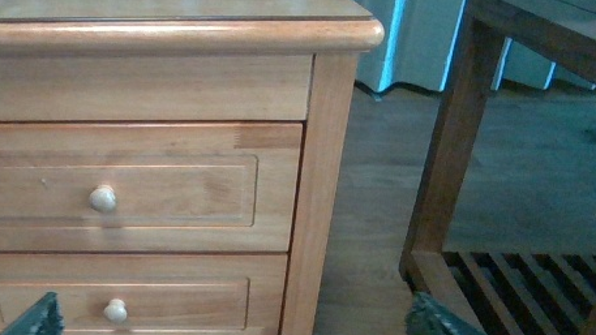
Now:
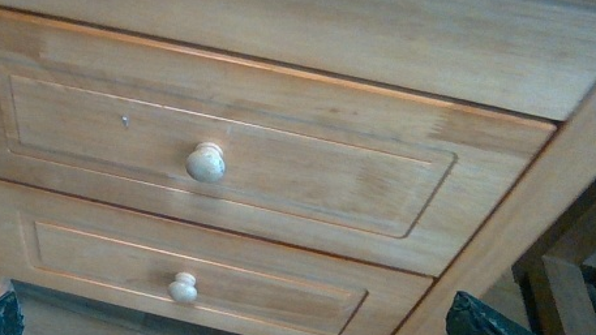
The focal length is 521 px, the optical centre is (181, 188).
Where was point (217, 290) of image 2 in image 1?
[142, 308]
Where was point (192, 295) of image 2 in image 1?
[123, 314]
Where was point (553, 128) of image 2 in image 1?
[302, 125]
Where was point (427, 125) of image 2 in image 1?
[231, 140]
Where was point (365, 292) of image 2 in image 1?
[247, 279]
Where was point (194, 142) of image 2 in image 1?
[93, 187]
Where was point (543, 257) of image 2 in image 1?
[412, 252]
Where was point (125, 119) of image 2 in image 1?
[44, 181]
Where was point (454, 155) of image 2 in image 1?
[255, 156]
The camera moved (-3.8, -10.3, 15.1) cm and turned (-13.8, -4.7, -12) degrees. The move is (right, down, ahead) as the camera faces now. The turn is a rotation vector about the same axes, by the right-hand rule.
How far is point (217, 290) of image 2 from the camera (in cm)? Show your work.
In image 1: (142, 308)
Lens distortion: small
With the camera's turn undone = (142, 308) rotated by (13.8, 4.7, 12) degrees = (175, 175)
Disparity in y = 175 - 290 = -115 px
Pixels from centre = 175 - 188 = -13 px
Depth = (focal length * move down - pixels from centre * move ahead) / disparity = (521 * (-10.3) - (-13) * 15.1) / (-115) = (-5366.3 - (-196.3)) / (-115) = -5170 / (-115) = 45.0 cm
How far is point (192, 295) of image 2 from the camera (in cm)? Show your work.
In image 1: (123, 314)
Lens distortion: small
With the camera's turn undone = (123, 314) rotated by (13.8, 4.7, 12) degrees = (156, 177)
Disparity in y = 177 - 295 = -118 px
Pixels from centre = 177 - 188 = -11 px
Depth = (focal length * move down - pixels from centre * move ahead) / disparity = (521 * (-10.3) - (-11) * 15.1) / (-118) = (-5366.3 - (-166.1)) / (-118) = -5200.2 / (-118) = 44.1 cm
